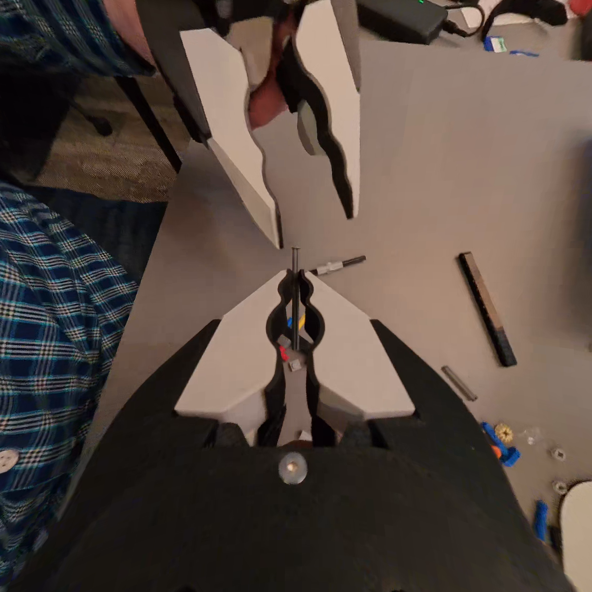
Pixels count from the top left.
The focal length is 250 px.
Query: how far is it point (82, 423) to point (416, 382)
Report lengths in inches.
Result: My estimate is 9.9in.
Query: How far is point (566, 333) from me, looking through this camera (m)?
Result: Around 0.214m.
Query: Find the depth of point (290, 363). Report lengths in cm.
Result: Roughly 20.7cm.
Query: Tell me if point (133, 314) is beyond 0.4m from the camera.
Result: no
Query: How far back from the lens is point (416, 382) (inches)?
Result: It's about 2.8in away.
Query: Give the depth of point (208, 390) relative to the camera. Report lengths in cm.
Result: Depth: 6.8cm.
